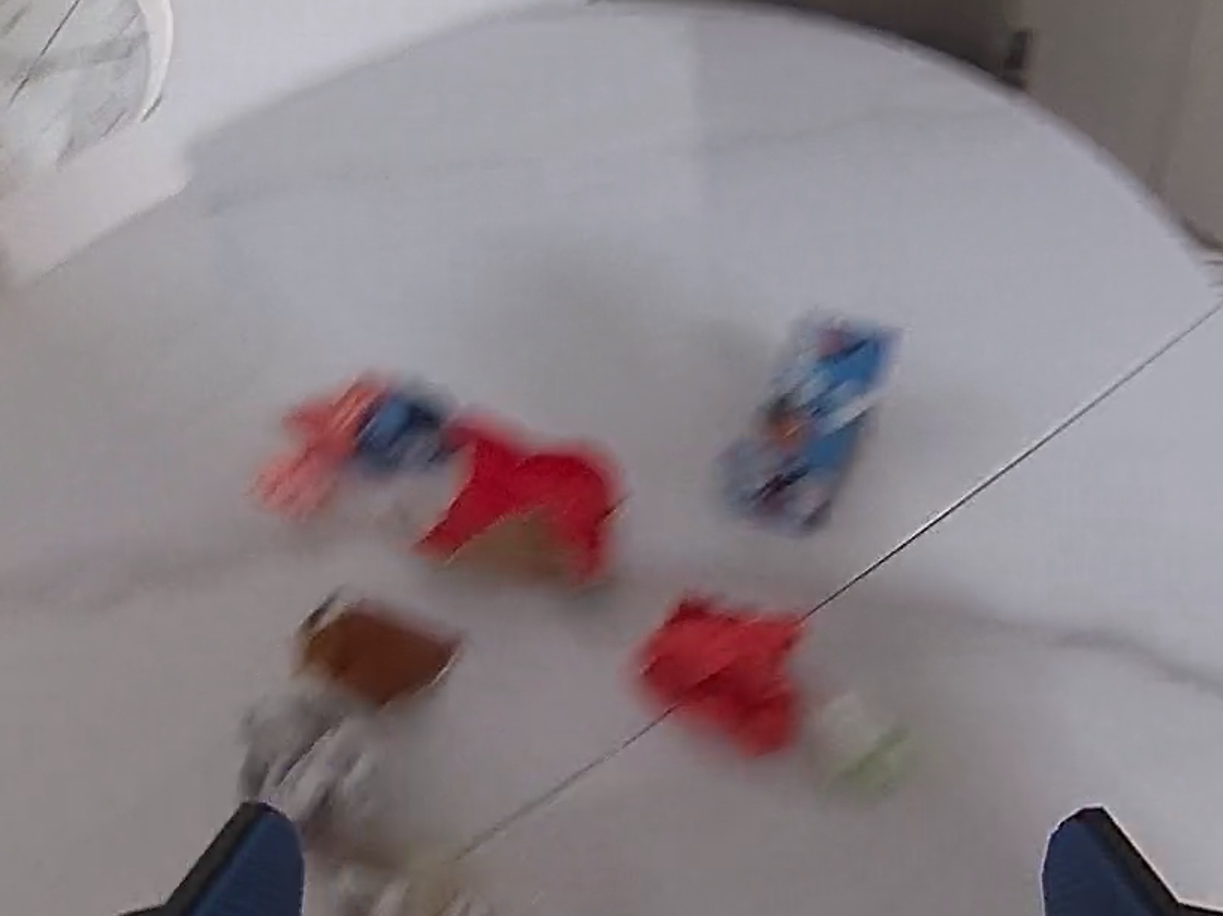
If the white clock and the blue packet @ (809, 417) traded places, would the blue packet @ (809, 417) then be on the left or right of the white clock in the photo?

left

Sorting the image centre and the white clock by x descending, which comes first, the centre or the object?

the centre

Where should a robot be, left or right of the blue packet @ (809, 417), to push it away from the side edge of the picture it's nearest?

right

